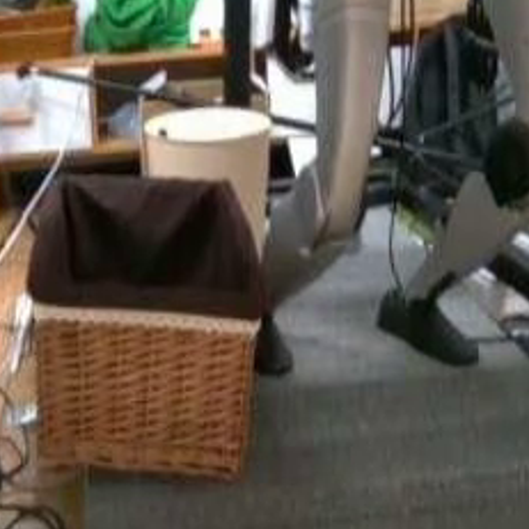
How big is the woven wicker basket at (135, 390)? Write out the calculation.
Actual span: about 28.6 cm
Edge pixels: (40, 382), (248, 400)
Span in pixels = sqrt((248 - 40)^2 + (400 - 382)^2) = 209 px
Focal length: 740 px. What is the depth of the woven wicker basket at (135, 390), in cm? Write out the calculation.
Depth = focal length * actual span / span in pixels = 740 * 28.6 / 209 = 101.3 cm
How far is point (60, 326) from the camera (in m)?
0.975
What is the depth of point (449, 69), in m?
2.297
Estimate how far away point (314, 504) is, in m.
1.023
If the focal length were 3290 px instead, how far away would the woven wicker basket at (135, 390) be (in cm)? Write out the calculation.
Depth = focal length * actual span / span in pixels = 3290 * 28.6 / 209 = 450.2 cm
